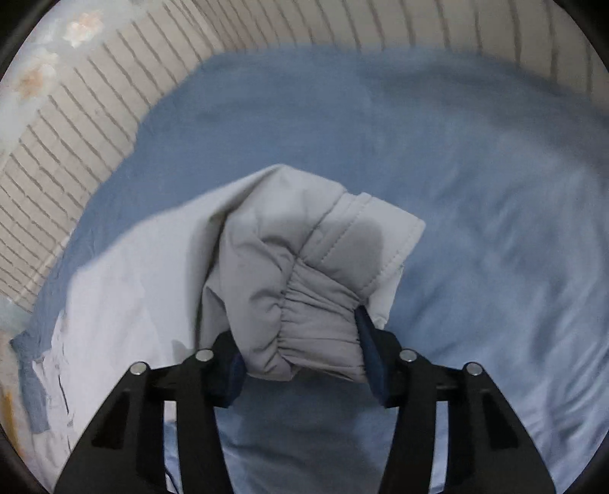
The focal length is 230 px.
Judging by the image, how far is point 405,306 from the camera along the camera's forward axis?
14.8 cm

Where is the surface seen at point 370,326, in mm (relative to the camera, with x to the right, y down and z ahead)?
(28, 33, 94)

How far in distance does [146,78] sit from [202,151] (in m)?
0.757

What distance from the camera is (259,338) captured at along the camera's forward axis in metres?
0.089

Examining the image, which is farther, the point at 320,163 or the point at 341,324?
the point at 320,163

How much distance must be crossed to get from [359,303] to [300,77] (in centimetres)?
47.2

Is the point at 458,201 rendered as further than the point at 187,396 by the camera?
Yes

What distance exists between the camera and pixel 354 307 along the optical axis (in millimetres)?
105

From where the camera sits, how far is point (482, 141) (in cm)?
19.5

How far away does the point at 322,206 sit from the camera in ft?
0.327

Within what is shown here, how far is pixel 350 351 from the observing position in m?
0.094

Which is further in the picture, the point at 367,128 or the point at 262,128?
the point at 262,128

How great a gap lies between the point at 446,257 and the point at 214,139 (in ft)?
1.421

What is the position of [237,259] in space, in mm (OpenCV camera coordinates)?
(-26, 4, 92)

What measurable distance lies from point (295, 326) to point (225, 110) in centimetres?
51.7

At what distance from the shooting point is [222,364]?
7.7 centimetres

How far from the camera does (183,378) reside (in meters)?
0.064

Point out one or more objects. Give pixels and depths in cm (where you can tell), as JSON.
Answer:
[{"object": "blue bedsheet", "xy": [476, 190], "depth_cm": 17.3}, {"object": "brick-pattern wall covering", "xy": [76, 152]}]
